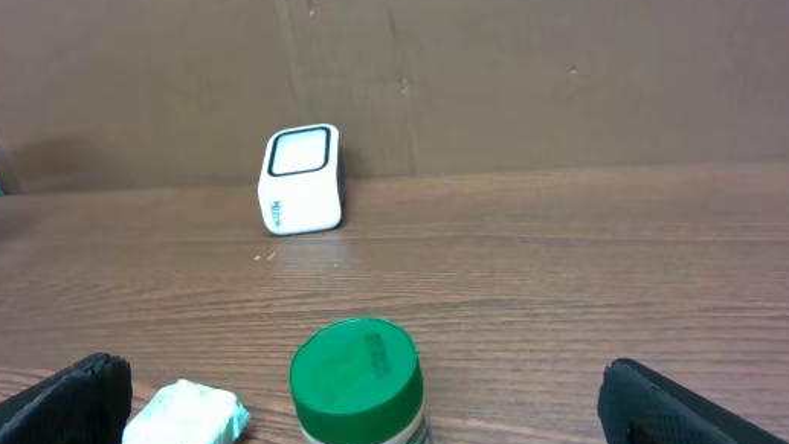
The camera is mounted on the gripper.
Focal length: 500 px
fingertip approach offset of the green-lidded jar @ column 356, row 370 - 11 centimetres.
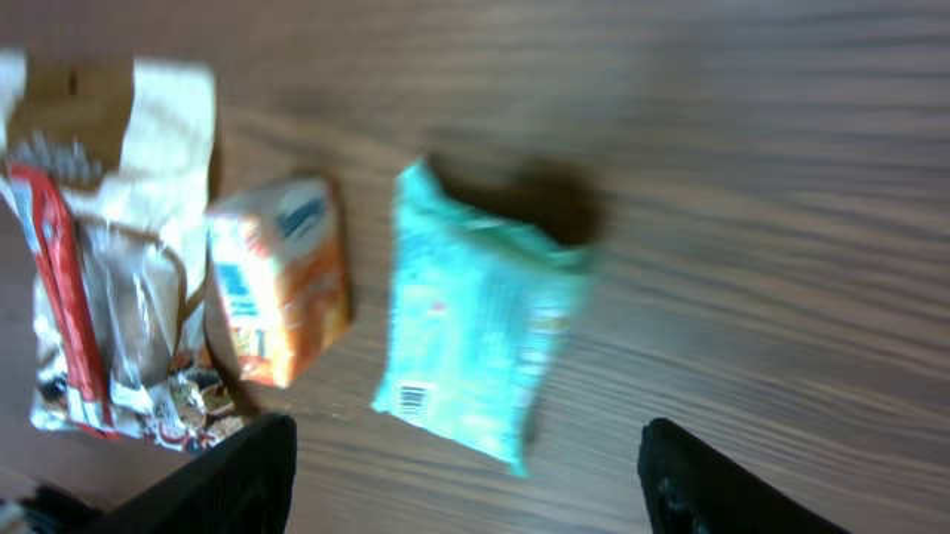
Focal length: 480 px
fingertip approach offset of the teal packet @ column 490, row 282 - 8 centimetres.
